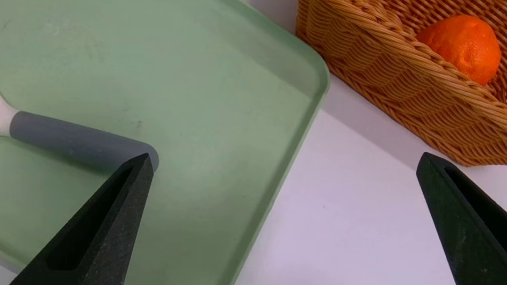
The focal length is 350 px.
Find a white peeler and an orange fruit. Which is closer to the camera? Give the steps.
White peeler: pixel (94, 146), depth: about 20.8 cm
Orange fruit: pixel (459, 36), depth: about 28.4 cm
Compare the depths: 20.8 < 28.4
Closer to the camera: white peeler
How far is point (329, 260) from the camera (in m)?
0.26
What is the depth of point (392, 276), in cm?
27.1
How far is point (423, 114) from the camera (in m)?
0.31
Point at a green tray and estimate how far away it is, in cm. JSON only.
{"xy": [154, 62], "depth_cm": 26.7}
